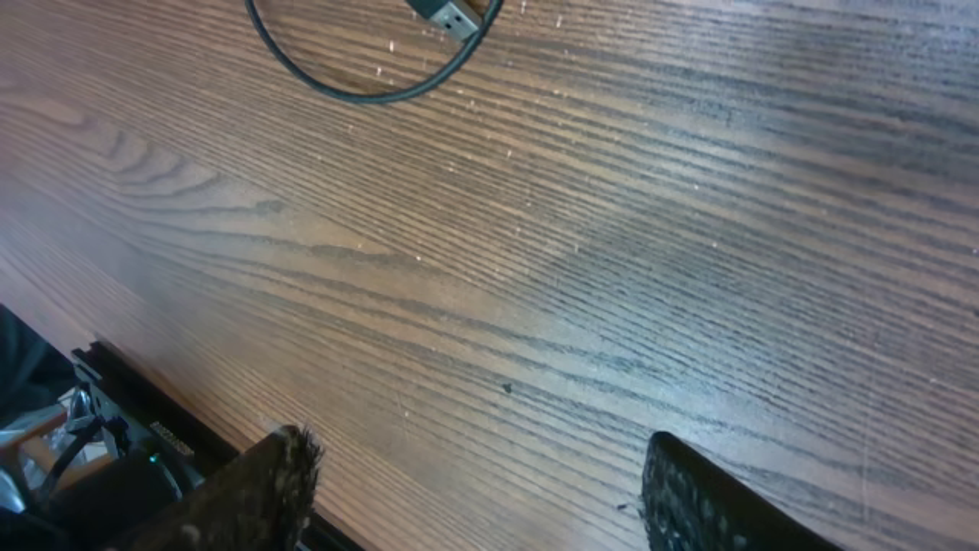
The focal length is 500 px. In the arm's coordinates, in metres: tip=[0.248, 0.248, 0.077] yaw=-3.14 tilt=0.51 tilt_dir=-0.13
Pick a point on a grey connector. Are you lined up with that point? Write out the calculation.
Grey connector: pixel (456, 25)
Going straight down, the gripper lands at: (614, 296)
Offset right in the image ≈ -0.060 m
Offset up in the image ≈ 0.084 m
Image right, in the arm's axes = (cos(yaw), sin(yaw)) = (cos(-3.14), sin(-3.14)) = (-1.000, -0.002)
Image up, in the arm's axes = (-sin(yaw), cos(yaw)) = (0.002, -1.000)
Move = offset right × image right + offset up × image up = -0.060 × (-1.000, -0.002) + 0.084 × (0.002, -1.000) = (0.060, -0.084) m
New position = tip + move = (0.248, 0.248) + (0.060, -0.084) = (0.308, 0.164) m
Length of the move = √(0.060² + (-0.084)²) = 0.103 m
Lined up (within 0.02 m)? 0.103 ≥ 0.02, so no
